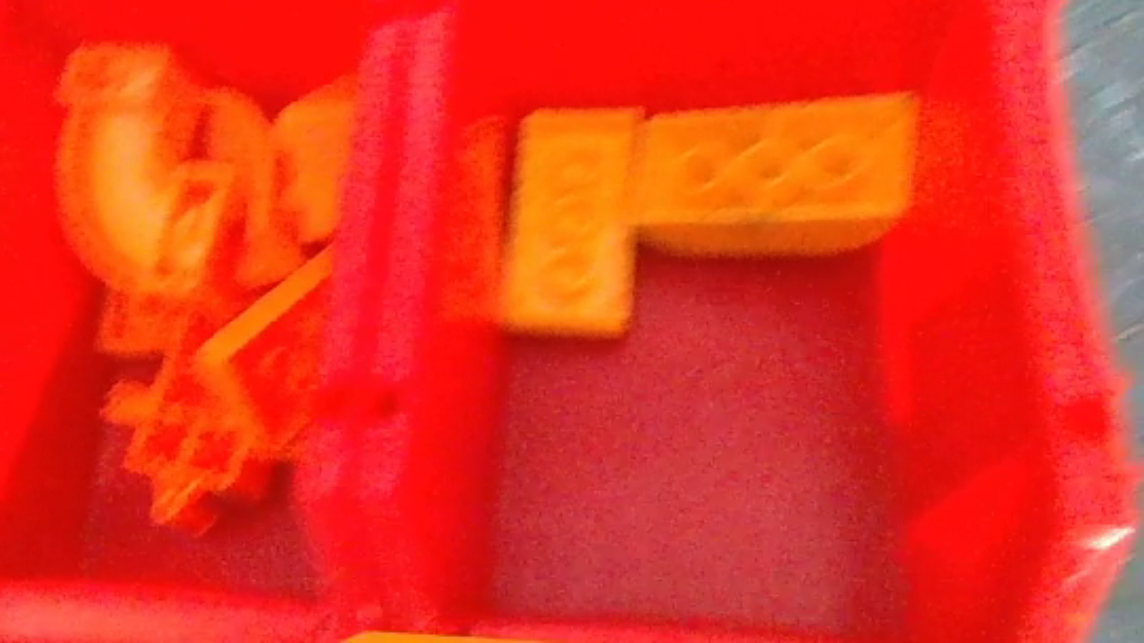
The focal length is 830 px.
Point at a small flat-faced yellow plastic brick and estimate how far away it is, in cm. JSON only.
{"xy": [802, 178], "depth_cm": 19.8}
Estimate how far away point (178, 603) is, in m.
0.18
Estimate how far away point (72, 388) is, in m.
0.23
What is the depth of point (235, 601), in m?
0.18
